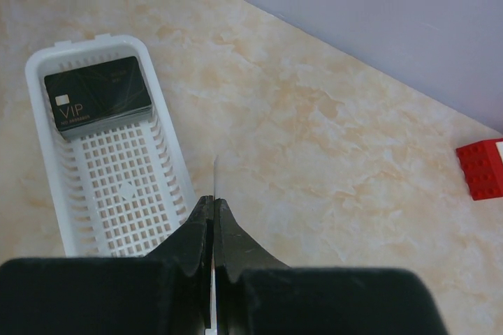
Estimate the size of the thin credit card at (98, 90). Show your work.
Actual size ~ 8.5 cm
Edge pixels: (51, 104), (142, 79)
Apparent size = sqrt((142 - 51)**2 + (104 - 79)**2) = 94 px
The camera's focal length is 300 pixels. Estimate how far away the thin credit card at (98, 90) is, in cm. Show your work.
Depth = focal length * actual size / apparent size = 300 * 8.5 / 94 = 27.1 cm
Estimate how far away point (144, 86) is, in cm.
28.4
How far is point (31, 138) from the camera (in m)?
0.283
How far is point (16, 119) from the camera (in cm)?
28.5
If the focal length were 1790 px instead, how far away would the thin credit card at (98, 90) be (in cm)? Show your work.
Depth = focal length * actual size / apparent size = 1790 * 8.5 / 94 = 161.9 cm
